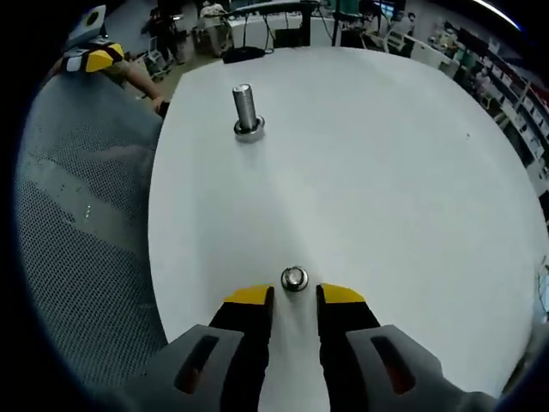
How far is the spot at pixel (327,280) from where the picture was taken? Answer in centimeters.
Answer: About 13.8 cm
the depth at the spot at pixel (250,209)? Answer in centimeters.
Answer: About 16.7 cm
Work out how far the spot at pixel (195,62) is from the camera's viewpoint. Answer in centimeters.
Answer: About 276.2 cm
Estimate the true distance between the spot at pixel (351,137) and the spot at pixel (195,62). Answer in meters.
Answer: About 4.636 m
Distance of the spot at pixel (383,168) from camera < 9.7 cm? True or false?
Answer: False
